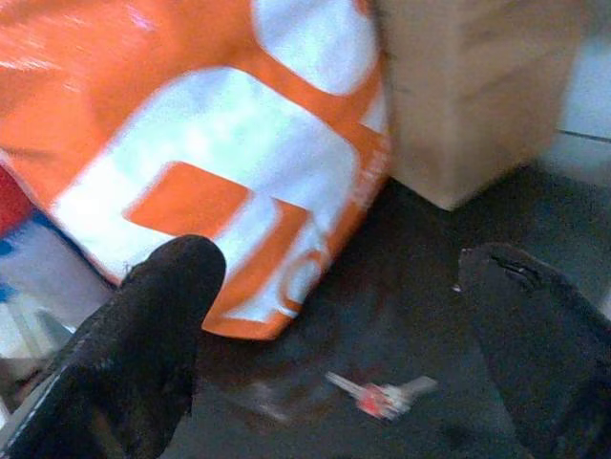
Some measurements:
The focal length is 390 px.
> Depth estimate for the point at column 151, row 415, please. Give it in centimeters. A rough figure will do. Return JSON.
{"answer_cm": 7}
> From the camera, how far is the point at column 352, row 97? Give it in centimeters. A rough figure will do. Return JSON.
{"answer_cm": 31}
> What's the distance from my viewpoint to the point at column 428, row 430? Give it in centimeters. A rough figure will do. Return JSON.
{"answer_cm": 27}
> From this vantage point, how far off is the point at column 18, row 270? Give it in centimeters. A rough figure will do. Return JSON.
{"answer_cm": 31}
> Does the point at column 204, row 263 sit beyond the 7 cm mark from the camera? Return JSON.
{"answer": true}
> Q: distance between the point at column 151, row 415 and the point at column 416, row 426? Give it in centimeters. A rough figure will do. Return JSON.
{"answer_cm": 26}
